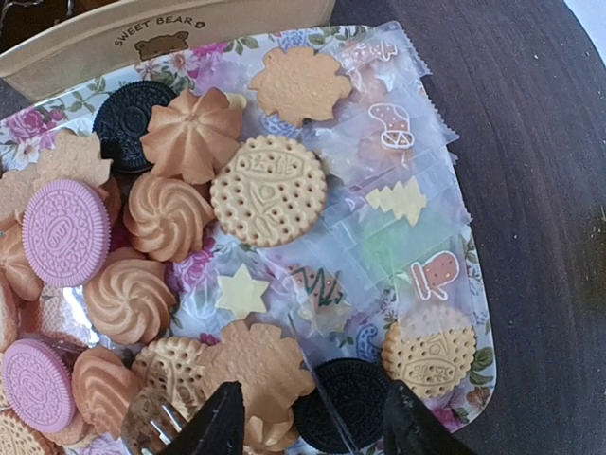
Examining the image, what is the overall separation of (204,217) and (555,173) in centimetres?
21.8

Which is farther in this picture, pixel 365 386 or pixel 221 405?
pixel 365 386

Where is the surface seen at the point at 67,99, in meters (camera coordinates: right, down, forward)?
(-0.123, -0.064, 0.124)

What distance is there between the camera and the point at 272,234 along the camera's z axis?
127mm

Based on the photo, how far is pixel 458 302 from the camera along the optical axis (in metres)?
0.133

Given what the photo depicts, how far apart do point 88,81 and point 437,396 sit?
0.235 m

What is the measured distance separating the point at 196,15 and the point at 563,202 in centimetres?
24.1

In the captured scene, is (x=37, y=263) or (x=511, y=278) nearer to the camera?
(x=37, y=263)

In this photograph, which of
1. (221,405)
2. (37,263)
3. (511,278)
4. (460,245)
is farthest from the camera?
(511,278)

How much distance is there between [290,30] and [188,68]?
0.175 ft

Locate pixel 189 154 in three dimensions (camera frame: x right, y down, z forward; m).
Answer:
(-0.046, -0.027, 0.117)

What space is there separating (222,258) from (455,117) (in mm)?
147

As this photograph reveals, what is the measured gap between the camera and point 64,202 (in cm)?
10.3

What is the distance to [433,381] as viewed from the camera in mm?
129

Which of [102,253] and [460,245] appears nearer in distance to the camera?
[102,253]

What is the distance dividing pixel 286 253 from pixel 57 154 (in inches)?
4.43

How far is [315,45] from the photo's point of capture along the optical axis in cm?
14.3

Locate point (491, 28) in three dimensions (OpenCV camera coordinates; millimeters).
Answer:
(138, -147, 183)

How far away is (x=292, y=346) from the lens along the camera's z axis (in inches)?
4.86

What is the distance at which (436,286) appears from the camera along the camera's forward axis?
0.133 meters

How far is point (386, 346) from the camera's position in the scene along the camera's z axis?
0.132 m

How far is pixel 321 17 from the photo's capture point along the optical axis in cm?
13.8

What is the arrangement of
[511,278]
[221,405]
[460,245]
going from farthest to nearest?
[511,278] → [460,245] → [221,405]
